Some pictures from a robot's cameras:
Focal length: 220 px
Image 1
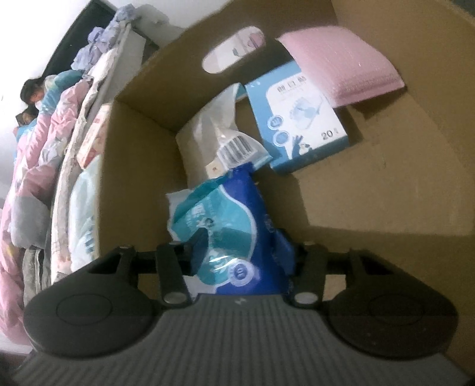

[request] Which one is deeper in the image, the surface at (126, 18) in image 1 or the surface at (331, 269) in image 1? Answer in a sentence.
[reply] Between the surface at (331, 269) in image 1 and the surface at (126, 18) in image 1, the more distant from the lens is the surface at (126, 18) in image 1.
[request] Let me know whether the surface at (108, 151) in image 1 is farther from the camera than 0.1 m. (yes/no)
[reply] Yes
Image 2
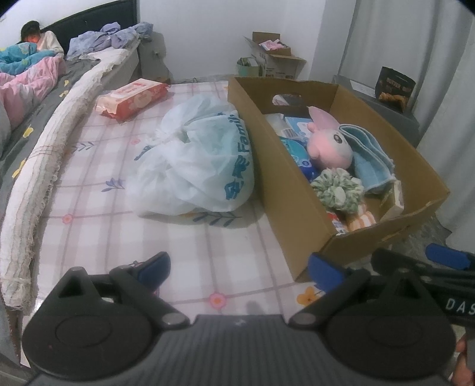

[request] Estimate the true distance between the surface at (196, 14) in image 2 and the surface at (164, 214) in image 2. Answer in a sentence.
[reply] The direct distance between the surface at (196, 14) in image 2 and the surface at (164, 214) in image 2 works out to 1.898 m.
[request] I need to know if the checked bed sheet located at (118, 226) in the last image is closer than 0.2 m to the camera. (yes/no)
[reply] No
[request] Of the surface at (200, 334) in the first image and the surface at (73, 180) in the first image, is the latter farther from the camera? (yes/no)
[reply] Yes
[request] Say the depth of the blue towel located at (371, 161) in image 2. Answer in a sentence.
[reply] The camera sees the blue towel located at (371, 161) in image 2 at a depth of 0.324 m.
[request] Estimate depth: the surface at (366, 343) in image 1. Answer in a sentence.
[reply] From where the picture was taken, the surface at (366, 343) in image 1 is about 0.036 m away.
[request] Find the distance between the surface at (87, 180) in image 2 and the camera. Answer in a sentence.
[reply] The estimated depth of the surface at (87, 180) in image 2 from the camera is 0.334 m.
